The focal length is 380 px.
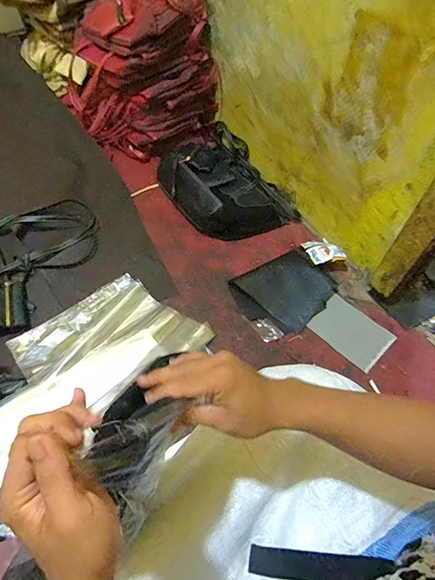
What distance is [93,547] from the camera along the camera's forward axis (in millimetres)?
234

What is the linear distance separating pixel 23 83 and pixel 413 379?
164.6cm

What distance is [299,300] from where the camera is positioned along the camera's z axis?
3.103 feet

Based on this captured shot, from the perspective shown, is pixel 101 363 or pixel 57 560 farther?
pixel 101 363

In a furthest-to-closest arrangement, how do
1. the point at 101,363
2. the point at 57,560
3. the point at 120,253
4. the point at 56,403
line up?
1. the point at 120,253
2. the point at 101,363
3. the point at 56,403
4. the point at 57,560

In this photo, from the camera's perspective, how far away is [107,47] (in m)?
1.167

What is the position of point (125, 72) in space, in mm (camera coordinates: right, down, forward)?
(-264, -623, 1081)

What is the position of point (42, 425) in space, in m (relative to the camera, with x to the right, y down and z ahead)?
(-0.120, 0.093, 0.261)

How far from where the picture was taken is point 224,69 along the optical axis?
1164mm

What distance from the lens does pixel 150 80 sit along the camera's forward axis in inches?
43.87

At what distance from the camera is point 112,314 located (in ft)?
2.903

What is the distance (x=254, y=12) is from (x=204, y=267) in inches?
26.27

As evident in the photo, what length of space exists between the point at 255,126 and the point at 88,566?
1158 millimetres

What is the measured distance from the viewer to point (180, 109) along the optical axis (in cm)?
120.7

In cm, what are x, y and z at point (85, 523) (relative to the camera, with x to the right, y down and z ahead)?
(-8.0, 14.0, 23.0)

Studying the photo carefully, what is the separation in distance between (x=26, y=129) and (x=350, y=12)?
1101mm

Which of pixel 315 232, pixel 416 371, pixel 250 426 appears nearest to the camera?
pixel 250 426

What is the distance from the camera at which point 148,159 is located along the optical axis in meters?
1.337

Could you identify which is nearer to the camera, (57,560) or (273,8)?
(57,560)

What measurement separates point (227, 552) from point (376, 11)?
92.7 centimetres

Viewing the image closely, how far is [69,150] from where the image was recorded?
1.245 metres

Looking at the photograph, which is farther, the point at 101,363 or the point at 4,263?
the point at 4,263

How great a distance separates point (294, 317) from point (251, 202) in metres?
0.390
